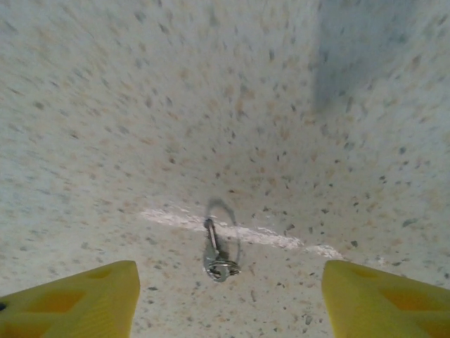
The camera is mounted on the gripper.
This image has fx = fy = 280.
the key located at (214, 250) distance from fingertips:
4 cm
